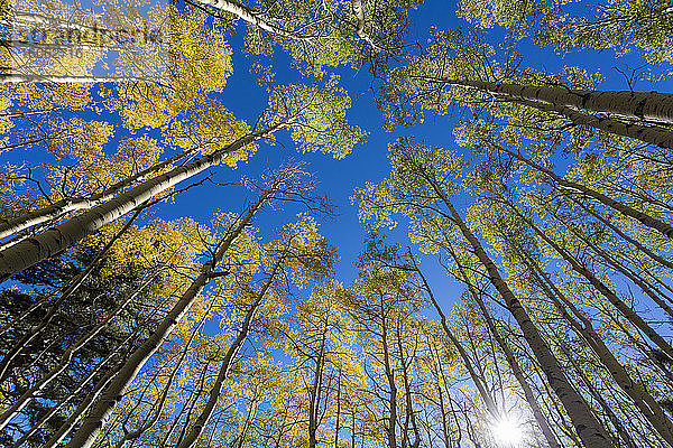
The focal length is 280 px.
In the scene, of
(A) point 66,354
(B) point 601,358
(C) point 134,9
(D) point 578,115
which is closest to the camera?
(A) point 66,354

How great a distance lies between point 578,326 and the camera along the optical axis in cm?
626

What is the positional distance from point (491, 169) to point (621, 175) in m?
3.28

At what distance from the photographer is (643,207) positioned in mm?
7762

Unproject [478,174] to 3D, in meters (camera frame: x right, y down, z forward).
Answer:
(4.64, -1.63, 9.09)

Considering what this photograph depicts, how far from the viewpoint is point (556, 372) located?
309cm

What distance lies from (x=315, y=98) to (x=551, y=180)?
7.76 metres

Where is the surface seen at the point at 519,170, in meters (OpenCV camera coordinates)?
(6.18, -1.79, 9.37)

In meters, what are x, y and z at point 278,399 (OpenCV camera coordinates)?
(-2.02, 6.15, 9.74)

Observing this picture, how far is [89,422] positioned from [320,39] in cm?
876

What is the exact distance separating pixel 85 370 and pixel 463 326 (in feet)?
37.3

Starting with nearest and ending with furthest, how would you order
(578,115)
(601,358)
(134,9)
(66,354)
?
(66,354), (578,115), (601,358), (134,9)

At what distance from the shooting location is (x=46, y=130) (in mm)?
7586

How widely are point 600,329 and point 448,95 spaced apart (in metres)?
9.38

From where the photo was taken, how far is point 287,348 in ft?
29.7

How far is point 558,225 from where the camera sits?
9445 millimetres

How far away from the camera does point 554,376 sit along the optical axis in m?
3.06

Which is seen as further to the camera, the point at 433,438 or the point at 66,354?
the point at 433,438

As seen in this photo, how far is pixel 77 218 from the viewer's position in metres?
1.75

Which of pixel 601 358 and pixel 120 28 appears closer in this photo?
pixel 601 358

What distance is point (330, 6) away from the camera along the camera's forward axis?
7520 millimetres

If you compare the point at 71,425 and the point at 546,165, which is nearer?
the point at 71,425

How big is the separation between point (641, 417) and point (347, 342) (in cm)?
864
